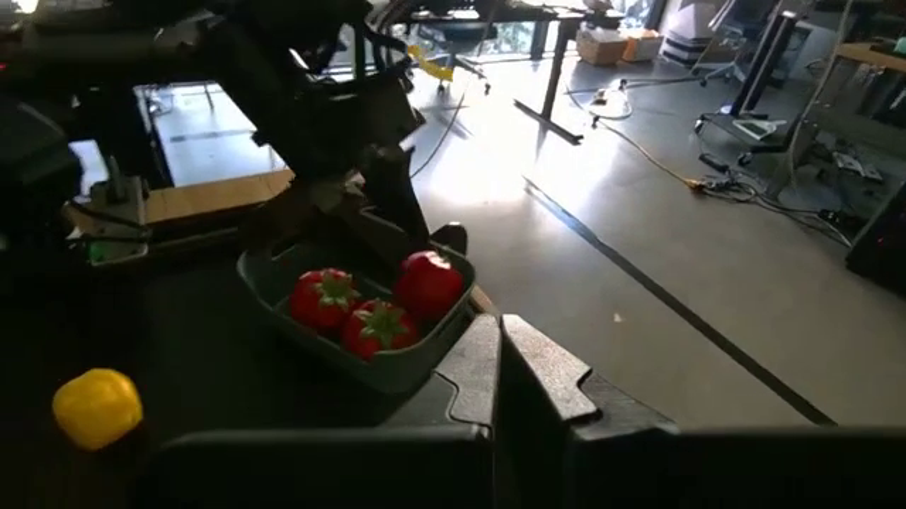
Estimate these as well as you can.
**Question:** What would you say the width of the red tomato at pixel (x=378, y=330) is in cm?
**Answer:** 6.2

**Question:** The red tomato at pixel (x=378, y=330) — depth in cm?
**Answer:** 39.7

